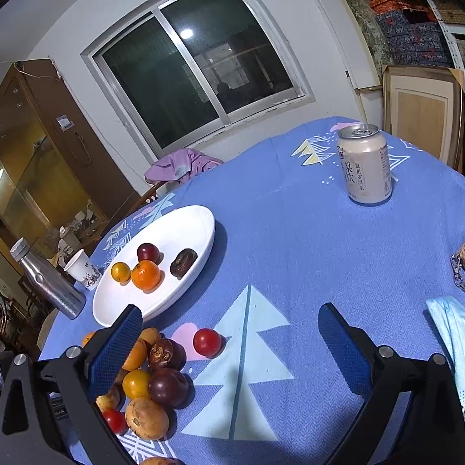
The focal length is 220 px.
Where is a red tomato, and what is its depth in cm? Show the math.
Pixel: (206, 339)
Edge pixels: (193, 337), (221, 347)
Span in pixels = √((221 − 193)² + (347 − 337)²) = 30 px
True span ≈ 2.7 cm
Depth = focal length × true span / span in pixels = 220 × 2.7 / 30 = 19.8 cm
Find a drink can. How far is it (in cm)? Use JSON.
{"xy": [361, 147], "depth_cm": 19.2}
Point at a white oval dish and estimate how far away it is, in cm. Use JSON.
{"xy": [189, 226], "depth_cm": 38.5}
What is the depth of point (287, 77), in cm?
109.4
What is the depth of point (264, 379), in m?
0.15
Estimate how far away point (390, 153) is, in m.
0.26
